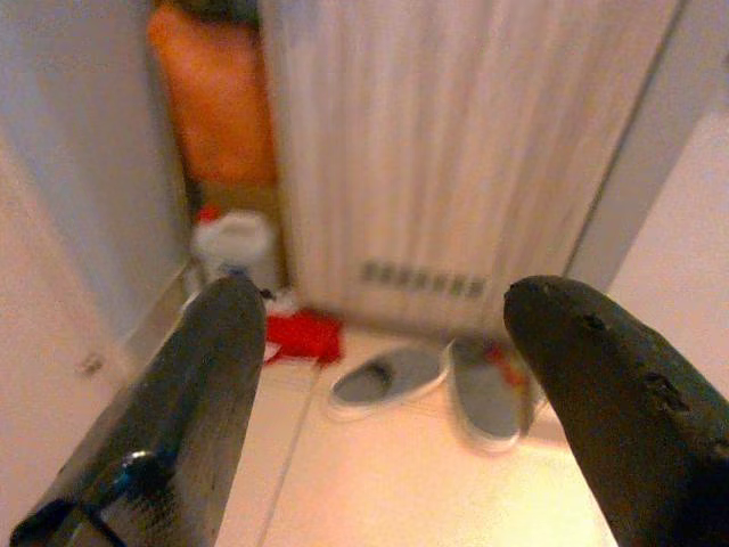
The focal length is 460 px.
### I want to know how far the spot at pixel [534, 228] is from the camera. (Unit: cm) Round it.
74

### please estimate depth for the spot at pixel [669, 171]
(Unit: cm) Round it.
50

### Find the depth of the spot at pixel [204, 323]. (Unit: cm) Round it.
8

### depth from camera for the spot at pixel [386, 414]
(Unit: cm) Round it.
88

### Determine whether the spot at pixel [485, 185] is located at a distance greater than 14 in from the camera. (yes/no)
yes

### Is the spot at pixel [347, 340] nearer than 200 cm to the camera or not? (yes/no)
yes

